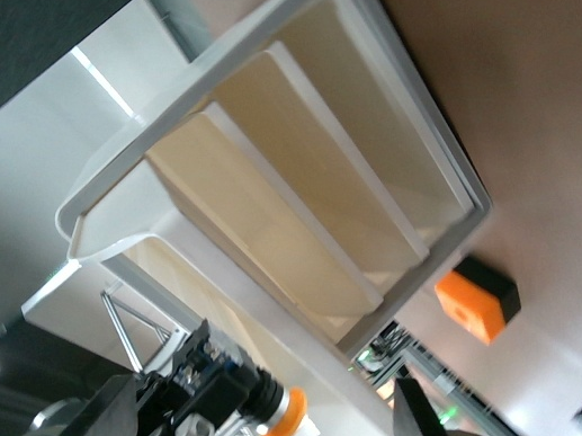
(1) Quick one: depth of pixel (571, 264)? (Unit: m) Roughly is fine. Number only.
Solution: 0.40
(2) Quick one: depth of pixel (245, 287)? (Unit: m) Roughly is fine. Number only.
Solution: 0.24
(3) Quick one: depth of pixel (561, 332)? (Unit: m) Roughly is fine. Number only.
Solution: 0.52
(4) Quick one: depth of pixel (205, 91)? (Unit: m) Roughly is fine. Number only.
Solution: 0.31
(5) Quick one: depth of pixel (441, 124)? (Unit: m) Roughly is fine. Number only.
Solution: 0.39
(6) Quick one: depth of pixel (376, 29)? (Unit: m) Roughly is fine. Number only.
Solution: 0.35
